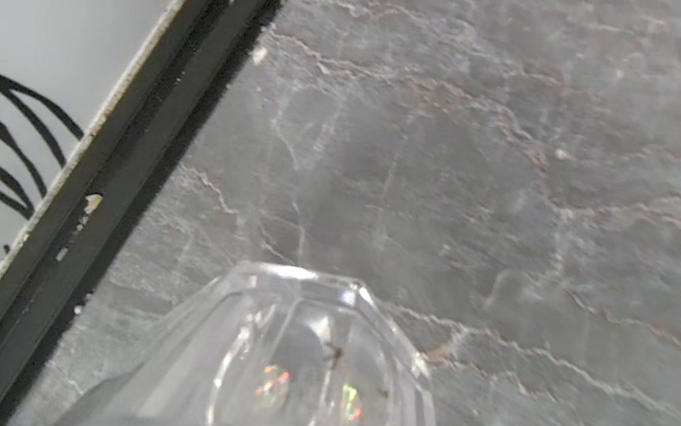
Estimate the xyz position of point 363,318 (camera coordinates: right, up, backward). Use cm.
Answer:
(0.8, -2.9, -15.8)

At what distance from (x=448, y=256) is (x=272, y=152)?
0.06 m

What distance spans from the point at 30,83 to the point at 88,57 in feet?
0.07

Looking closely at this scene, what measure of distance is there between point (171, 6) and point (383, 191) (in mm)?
135

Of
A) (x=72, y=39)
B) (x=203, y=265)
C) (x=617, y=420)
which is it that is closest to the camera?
(x=617, y=420)

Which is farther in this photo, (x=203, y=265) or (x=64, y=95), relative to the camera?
(x=64, y=95)

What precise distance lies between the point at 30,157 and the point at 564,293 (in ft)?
0.68

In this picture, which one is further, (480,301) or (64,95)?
(64,95)

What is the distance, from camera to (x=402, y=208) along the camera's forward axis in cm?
15.8

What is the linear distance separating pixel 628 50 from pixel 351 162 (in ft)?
0.29

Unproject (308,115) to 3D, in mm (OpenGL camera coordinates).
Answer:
(-9, 29, -168)

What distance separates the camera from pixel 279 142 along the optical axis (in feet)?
0.56

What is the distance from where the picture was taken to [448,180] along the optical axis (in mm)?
155

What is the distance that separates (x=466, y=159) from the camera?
0.504ft

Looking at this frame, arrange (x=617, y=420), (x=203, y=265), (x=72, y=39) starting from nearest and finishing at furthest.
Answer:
(x=617, y=420) → (x=203, y=265) → (x=72, y=39)

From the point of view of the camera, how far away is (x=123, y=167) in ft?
0.74

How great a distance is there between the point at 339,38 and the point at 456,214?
6.4cm

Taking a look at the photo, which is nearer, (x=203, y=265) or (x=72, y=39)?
(x=203, y=265)

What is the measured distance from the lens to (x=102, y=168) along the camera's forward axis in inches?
9.19

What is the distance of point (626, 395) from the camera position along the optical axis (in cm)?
13.7

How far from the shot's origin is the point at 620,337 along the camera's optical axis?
0.453 feet

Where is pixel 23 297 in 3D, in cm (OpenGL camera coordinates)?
(-12.2, -3.1, -23.5)

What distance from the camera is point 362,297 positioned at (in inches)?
6.25
